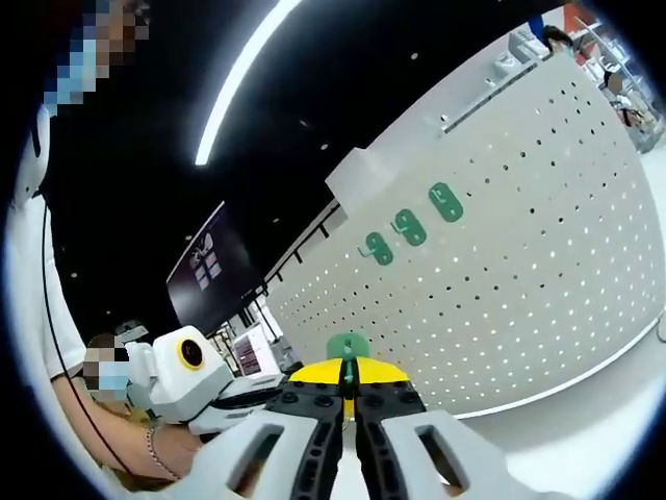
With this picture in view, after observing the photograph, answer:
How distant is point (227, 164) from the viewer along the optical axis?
2.18 metres

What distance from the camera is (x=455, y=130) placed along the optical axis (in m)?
0.19

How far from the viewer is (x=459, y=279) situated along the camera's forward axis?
22.6cm

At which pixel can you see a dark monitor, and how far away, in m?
[209,271], 0.704 m

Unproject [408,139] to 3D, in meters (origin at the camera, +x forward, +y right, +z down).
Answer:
(2.414, 0.792, -1.468)

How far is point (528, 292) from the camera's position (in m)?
0.18

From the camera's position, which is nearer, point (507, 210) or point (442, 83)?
point (507, 210)

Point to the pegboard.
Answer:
(541,250)

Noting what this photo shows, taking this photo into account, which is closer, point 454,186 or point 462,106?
point 454,186

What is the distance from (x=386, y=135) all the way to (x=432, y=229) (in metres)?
2.86

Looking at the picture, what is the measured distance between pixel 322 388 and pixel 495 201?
222 millimetres

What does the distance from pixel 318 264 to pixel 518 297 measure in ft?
0.95

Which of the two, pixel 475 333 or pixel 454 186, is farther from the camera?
pixel 475 333

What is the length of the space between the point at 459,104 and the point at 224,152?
109.66 inches

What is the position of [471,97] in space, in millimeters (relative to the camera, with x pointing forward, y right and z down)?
(1747, 1473, -1847)

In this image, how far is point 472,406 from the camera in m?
0.24

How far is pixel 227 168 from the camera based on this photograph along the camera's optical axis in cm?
222.5

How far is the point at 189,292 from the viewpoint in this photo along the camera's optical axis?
754mm

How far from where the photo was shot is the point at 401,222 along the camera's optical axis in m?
0.25
